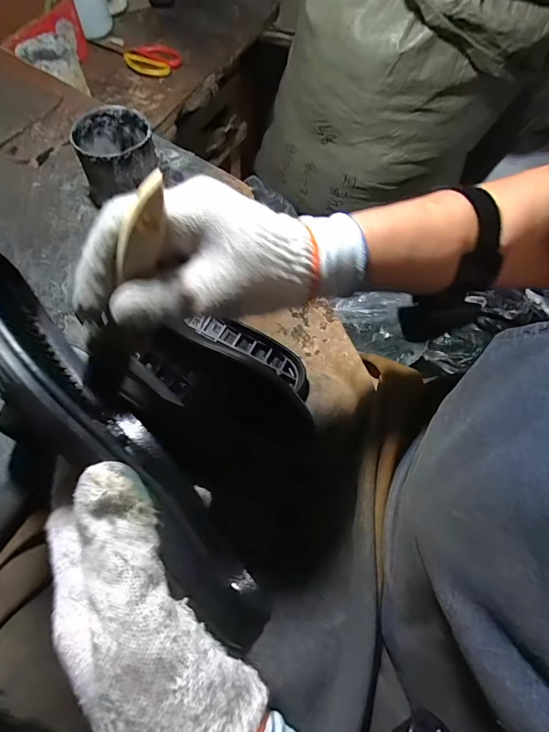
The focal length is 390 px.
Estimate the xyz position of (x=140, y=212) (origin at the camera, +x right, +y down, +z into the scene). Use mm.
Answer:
(-66, -76, 196)

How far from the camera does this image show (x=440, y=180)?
3.100ft

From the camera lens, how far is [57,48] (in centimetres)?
68.0

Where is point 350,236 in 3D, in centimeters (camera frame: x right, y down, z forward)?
(4.9, -8.4, 25.7)

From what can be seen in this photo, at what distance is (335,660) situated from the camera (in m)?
0.325

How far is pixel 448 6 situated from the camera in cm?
60.8

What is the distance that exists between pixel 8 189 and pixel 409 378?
1.939ft

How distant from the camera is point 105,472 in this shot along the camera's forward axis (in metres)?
0.163

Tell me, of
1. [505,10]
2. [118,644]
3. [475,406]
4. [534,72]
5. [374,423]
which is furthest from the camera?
[534,72]

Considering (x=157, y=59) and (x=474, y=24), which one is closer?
(x=474, y=24)

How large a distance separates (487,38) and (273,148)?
574mm

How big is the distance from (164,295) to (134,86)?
774mm

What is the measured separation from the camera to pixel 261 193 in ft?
3.960

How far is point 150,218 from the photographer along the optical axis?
199 mm

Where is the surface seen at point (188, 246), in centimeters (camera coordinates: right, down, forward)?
(-4.7, -6.5, 21.3)

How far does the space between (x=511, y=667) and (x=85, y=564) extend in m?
0.177

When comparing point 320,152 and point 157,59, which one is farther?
point 320,152

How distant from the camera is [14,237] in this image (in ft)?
1.668

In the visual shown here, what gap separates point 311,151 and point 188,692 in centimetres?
103.7

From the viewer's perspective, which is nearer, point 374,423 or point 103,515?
point 103,515

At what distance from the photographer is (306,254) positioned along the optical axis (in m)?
0.240

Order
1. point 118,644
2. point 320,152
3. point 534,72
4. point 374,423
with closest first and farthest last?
point 118,644
point 374,423
point 534,72
point 320,152

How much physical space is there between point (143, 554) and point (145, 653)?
1.30 inches
